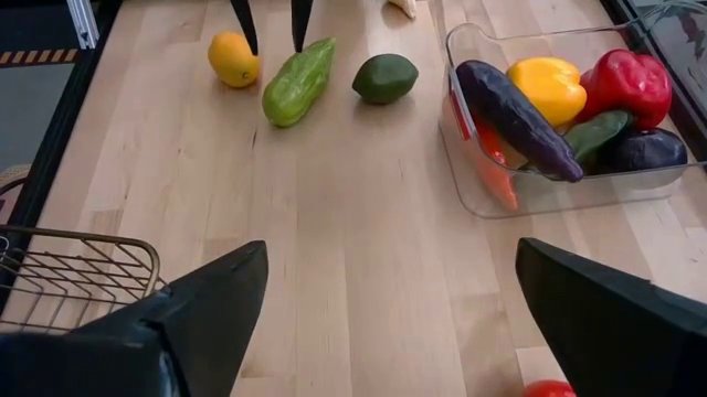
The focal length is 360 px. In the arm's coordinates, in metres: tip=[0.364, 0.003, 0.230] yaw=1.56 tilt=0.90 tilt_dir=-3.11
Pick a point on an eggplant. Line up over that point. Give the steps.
Eggplant: pixel (514, 110)
Where the gripper would land: (377, 360)
Error right in the image ≈ 0.125 m
Error up in the image ≈ 0.189 m
Image right, in the arm's axes = (cos(yaw), sin(yaw)) = (cos(1.56), sin(1.56)) = (0.011, 1.000)
Image up, in the arm's axes = (-sin(yaw), cos(yaw)) = (-1.000, 0.011)
Move = error right × image right + error up × image up = 0.125 × (0.011, 1.000) + 0.189 × (-1.000, 0.011) = (-0.188, 0.127) m
New position = tip + move = (0.364, 0.003) + (-0.188, 0.127) = (0.176, 0.130) m
Distance to move = √((-0.188)² + 0.127²) = 0.227 m
Lined up already (within 0.02 m)? 0.227 ≥ 0.02, so no
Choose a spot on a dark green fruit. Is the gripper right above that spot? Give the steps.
Dark green fruit: pixel (384, 76)
Where the gripper would land: (377, 360)
Error right in the image ≈ 0.016 m
Error up in the image ≈ 0.282 m
Image right, in the arm's axes = (cos(yaw), sin(yaw)) = (cos(1.56), sin(1.56)) = (0.011, 1.000)
Image up, in the arm's axes = (-sin(yaw), cos(yaw)) = (-1.000, 0.011)
Move = error right × image right + error up × image up = 0.016 × (0.011, 1.000) + 0.282 × (-1.000, 0.011) = (-0.282, 0.019) m
New position = tip + move = (0.364, 0.003) + (-0.282, 0.019) = (0.082, 0.022) m
Distance to move = √((-0.282)² + 0.019²) = 0.283 m
Lined up (within 0.02 m)? 0.283 ≥ 0.02, so no
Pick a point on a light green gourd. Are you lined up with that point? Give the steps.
Light green gourd: pixel (295, 81)
Where the gripper would land: (377, 360)
Error right in the image ≈ -0.083 m
Error up in the image ≈ 0.280 m
Image right, in the arm's axes = (cos(yaw), sin(yaw)) = (cos(1.56), sin(1.56)) = (0.011, 1.000)
Image up, in the arm's axes = (-sin(yaw), cos(yaw)) = (-1.000, 0.011)
Move = error right × image right + error up × image up = -0.083 × (0.011, 1.000) + 0.280 × (-1.000, 0.011) = (-0.281, -0.080) m
New position = tip + move = (0.364, 0.003) + (-0.281, -0.080) = (0.083, -0.077) m
Distance to move = √((-0.281)² + (-0.080)²) = 0.292 m
Lined up (within 0.02 m)? 0.292 ≥ 0.02, so no
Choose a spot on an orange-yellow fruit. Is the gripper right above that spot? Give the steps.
Orange-yellow fruit: pixel (235, 57)
Where the gripper would land: (377, 360)
Error right in the image ≈ -0.158 m
Error up in the image ≈ 0.321 m
Image right, in the arm's axes = (cos(yaw), sin(yaw)) = (cos(1.56), sin(1.56)) = (0.011, 1.000)
Image up, in the arm's axes = (-sin(yaw), cos(yaw)) = (-1.000, 0.011)
Move = error right × image right + error up × image up = -0.158 × (0.011, 1.000) + 0.321 × (-1.000, 0.011) = (-0.323, -0.154) m
New position = tip + move = (0.364, 0.003) + (-0.323, -0.154) = (0.041, -0.151) m
Distance to move = √((-0.323)² + (-0.154)²) = 0.358 m
Lined up (within 0.02 m)? 0.358 ≥ 0.02, so no
